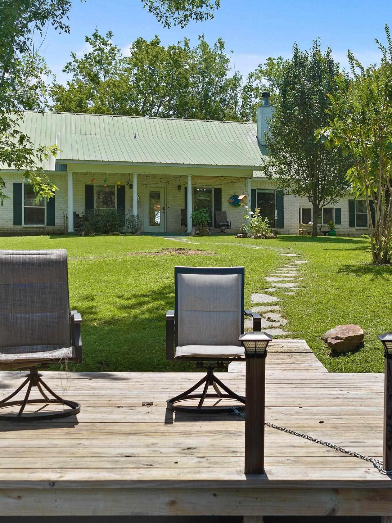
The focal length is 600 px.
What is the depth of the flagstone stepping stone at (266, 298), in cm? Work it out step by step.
Endpoints: (250, 298), (279, 299)
True size ≈ 38.8 cm
Size in pixels = sqrt((279 - 250)^2 + (299 - 298)^2) = 29 px
Distance = focal length * true size / size in pixels = 600 * 38.8 / 29 = 802.8 cm
